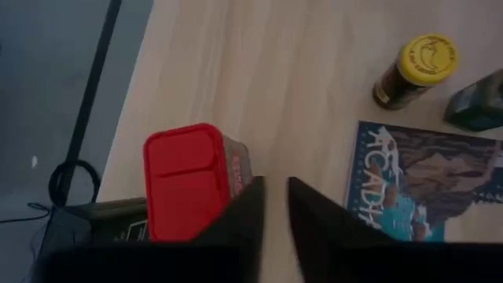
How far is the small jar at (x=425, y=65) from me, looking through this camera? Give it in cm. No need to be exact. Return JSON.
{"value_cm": 24}

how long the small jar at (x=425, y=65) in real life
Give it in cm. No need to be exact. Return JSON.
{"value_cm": 11}

